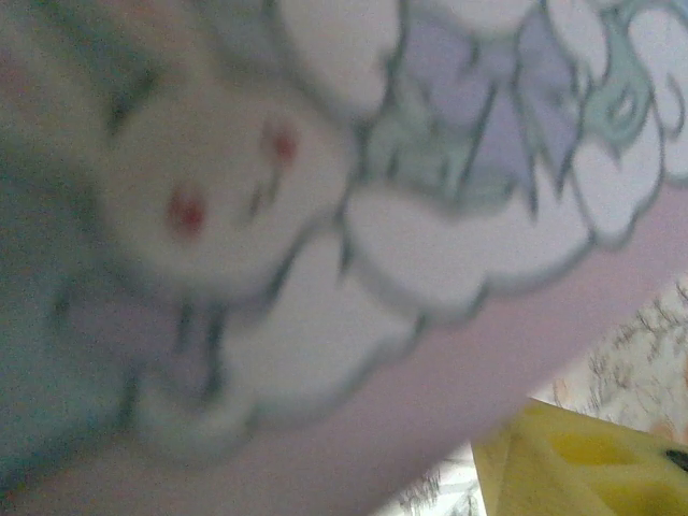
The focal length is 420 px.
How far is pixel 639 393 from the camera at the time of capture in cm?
19.0

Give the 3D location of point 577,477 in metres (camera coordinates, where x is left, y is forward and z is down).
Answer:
(-0.035, 0.062, 0.033)

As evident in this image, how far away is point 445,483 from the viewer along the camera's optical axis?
129 mm

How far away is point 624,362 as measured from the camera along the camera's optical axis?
184 mm

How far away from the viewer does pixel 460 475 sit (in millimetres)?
132

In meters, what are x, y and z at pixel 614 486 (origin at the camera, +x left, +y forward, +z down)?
(-0.040, 0.063, 0.035)

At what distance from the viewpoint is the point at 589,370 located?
0.558ft

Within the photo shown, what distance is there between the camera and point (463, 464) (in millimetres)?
133

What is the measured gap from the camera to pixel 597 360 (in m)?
0.173

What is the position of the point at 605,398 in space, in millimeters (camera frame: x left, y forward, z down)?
(-110, 176, 59)

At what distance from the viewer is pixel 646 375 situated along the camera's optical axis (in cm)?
19.4

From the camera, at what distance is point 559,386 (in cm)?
16.0
